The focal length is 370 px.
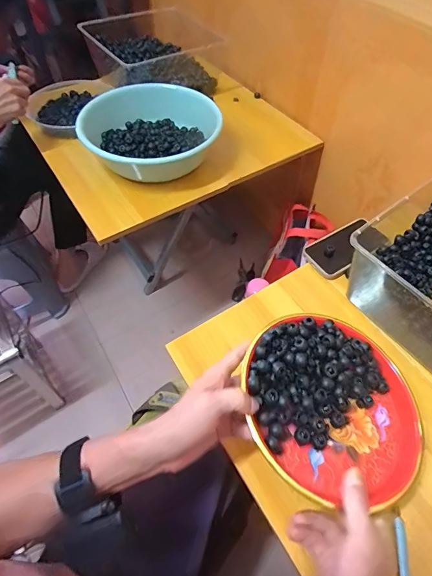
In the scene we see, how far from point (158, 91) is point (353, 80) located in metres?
0.43

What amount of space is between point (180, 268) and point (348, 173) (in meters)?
0.61

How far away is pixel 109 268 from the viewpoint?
3.838 feet

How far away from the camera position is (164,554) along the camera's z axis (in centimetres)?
51.0

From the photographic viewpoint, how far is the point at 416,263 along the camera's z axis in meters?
0.61

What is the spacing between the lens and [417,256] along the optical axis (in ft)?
2.03

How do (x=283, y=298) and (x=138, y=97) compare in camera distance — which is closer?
(x=283, y=298)

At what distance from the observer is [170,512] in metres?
0.52

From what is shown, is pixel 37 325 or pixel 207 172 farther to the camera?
pixel 37 325

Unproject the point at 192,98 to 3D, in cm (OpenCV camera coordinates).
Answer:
(-5.3, -44.1, 81.0)

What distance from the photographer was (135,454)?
38.5 cm

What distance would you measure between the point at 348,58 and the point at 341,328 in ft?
1.88

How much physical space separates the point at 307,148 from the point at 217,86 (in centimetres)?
32.1

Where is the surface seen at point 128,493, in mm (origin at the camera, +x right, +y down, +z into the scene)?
(-108, 256, 513)

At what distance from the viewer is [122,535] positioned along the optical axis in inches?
19.80

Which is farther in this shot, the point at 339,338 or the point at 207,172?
the point at 207,172

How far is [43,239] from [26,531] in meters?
0.77

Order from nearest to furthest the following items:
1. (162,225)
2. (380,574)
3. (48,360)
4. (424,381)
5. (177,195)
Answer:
(380,574), (424,381), (177,195), (48,360), (162,225)

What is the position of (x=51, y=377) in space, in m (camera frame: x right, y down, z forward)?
(-0.405, 0.214, 0.986)

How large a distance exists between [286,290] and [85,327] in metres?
0.65

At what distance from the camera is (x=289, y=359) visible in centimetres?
45.1

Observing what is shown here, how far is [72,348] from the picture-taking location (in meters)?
1.02

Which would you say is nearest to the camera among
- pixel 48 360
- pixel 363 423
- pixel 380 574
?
pixel 380 574
